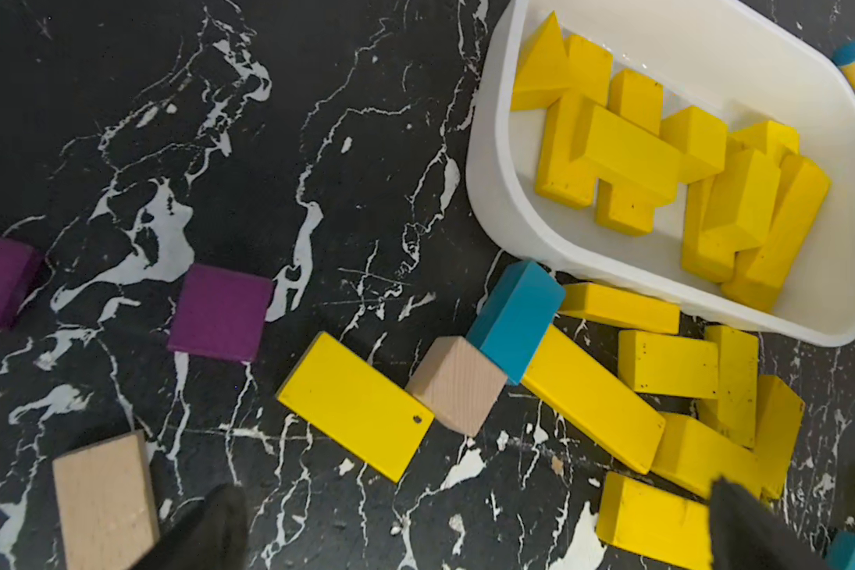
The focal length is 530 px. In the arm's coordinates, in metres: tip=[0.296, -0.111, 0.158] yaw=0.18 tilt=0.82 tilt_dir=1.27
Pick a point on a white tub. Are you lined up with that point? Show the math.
White tub: pixel (677, 30)
Spot straight below the gripper: (336, 427)
Offset right in the picture ≈ 0.177 m
Offset up in the picture ≈ 0.196 m
Picture right, in the arm's axes = (cos(yaw), sin(yaw)) = (cos(0.18), sin(0.18)) = (0.984, 0.179)
Picture up, in the arm's axes = (-sin(yaw), cos(yaw)) = (-0.179, 0.984)
Move = offset right × picture right + offset up × picture up = 0.177 × (0.984, 0.179) + 0.196 × (-0.179, 0.984) = (0.139, 0.225) m
New position = tip + move = (0.296, -0.111) + (0.139, 0.225) = (0.435, 0.114) m
Length of the move = √(0.139² + 0.225²) = 0.264 m
Lined up (within 0.02 m)? 0.264 ≥ 0.02, so no
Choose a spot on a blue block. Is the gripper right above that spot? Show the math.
Blue block: pixel (521, 310)
Spot straight below the gripper: (336, 427)
Offset right in the picture ≈ 0.078 m
Offset up in the picture ≈ 0.045 m
Picture right, in the arm's axes = (cos(yaw), sin(yaw)) = (cos(0.18), sin(0.18)) = (0.984, 0.179)
Picture up, in the arm's axes = (-sin(yaw), cos(yaw)) = (-0.179, 0.984)
Move = offset right × picture right + offset up × picture up = 0.078 × (0.984, 0.179) + 0.045 × (-0.179, 0.984) = (0.069, 0.058) m
New position = tip + move = (0.296, -0.111) + (0.069, 0.058) = (0.365, -0.053) m
Length of the move = √(0.069² + 0.058²) = 0.090 m
Lined up (within 0.02 m)? 0.090 ≥ 0.02, so no
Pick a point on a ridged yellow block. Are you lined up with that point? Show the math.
Ridged yellow block: pixel (656, 525)
Spot straight below the gripper: (336, 427)
Offset right in the picture ≈ 0.159 m
Offset up in the picture ≈ -0.052 m
Picture right, in the arm's axes = (cos(yaw), sin(yaw)) = (cos(0.18), sin(0.18)) = (0.984, 0.179)
Picture up, in the arm's axes = (-sin(yaw), cos(yaw)) = (-0.179, 0.984)
Move = offset right × picture right + offset up × picture up = 0.159 × (0.984, 0.179) + (-0.052) × (-0.179, 0.984) = (0.166, -0.023) m
New position = tip + move = (0.296, -0.111) + (0.166, -0.023) = (0.462, -0.134) m
Length of the move = √(0.166² + (-0.023)²) = 0.168 m
Lined up (within 0.02 m)? 0.168 ≥ 0.02, so no
